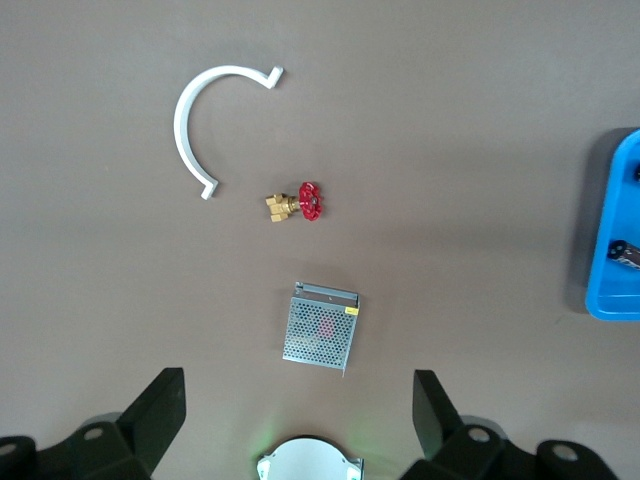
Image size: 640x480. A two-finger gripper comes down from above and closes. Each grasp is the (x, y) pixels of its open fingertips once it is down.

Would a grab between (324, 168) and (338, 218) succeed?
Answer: No

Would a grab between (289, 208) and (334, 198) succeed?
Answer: Yes

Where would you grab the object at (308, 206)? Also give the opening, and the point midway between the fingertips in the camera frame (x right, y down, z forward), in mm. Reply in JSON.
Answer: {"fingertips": [[295, 203], [326, 196]], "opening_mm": 43, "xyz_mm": [-17, -61, 528]}

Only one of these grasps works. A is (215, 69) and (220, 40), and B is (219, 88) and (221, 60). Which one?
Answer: B

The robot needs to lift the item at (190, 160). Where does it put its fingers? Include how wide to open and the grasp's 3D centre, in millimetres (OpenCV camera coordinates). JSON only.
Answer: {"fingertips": [[179, 92], [199, 106]], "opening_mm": 32, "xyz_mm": [-176, -191, 509]}

